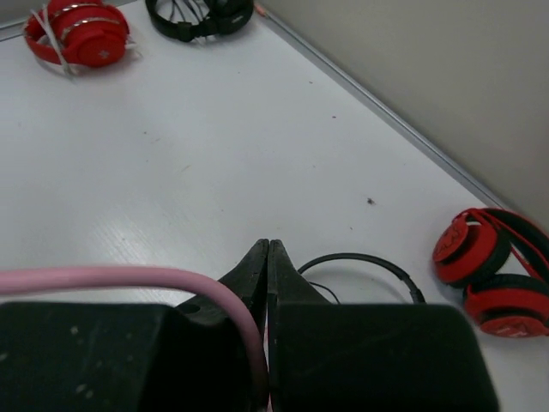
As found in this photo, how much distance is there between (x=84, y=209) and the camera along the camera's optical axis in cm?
41.1

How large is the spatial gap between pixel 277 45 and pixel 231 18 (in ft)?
0.32

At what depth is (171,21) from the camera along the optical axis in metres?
0.56

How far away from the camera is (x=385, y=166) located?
0.52 meters

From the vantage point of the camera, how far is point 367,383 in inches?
1.15

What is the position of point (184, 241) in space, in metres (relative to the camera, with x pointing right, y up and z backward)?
(-0.119, -0.046, -0.410)

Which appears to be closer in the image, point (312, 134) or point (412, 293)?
point (412, 293)

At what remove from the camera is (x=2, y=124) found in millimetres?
453

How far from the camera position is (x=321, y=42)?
2.125 ft

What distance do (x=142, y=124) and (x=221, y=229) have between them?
8.07 inches

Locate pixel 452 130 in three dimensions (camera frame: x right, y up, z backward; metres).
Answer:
(0.275, 0.118, -0.539)

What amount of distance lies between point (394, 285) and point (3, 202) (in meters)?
0.49

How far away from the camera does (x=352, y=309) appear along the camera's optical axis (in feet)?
0.11

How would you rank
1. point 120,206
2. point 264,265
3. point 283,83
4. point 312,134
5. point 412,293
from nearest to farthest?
point 264,265 → point 412,293 → point 120,206 → point 312,134 → point 283,83

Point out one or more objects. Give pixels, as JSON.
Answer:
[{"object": "thin pink cable", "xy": [225, 296]}]

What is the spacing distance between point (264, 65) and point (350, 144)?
212mm

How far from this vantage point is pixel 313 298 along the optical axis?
8.3 cm

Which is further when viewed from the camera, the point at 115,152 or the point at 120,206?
the point at 115,152
